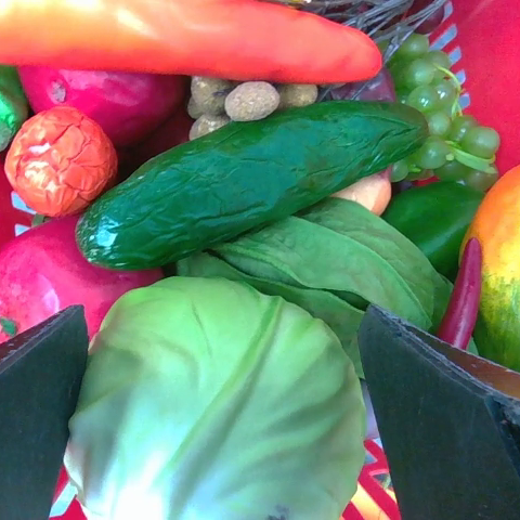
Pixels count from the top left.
Q: What is the Euclidean distance from the gripper fingertips to the cucumber at [248, 179]? (Unit: cm) No need to be exact.
A: 6 centimeters.
